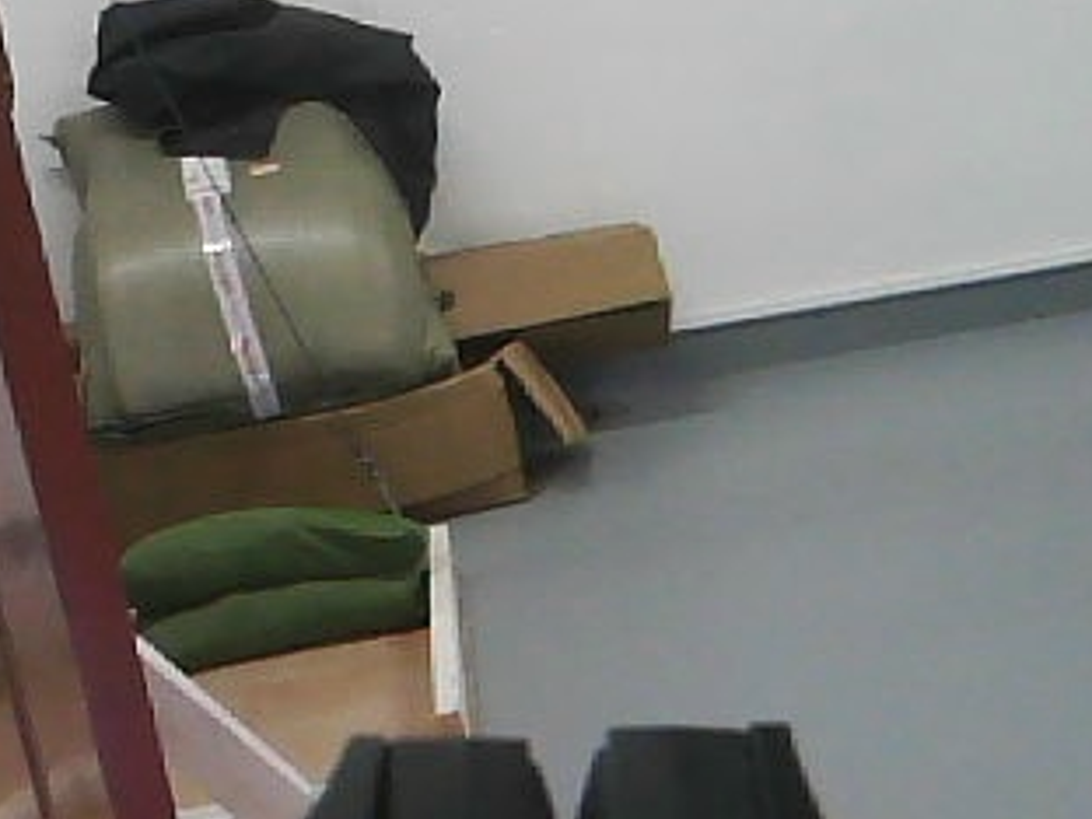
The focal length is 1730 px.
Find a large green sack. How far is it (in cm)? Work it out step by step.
Position in the image: (348, 327)
Endpoints: (74, 276), (412, 243)
Span in the image = √((412 − 74)² + (276 − 243)²) = 340 px
Physical span ≈ 56.9 cm
Depth = focal length × physical span / span in the image = 1730 × 56.9 / 340 = 289.5 cm
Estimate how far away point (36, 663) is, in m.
1.178
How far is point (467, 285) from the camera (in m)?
3.246
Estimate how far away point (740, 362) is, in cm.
359.5
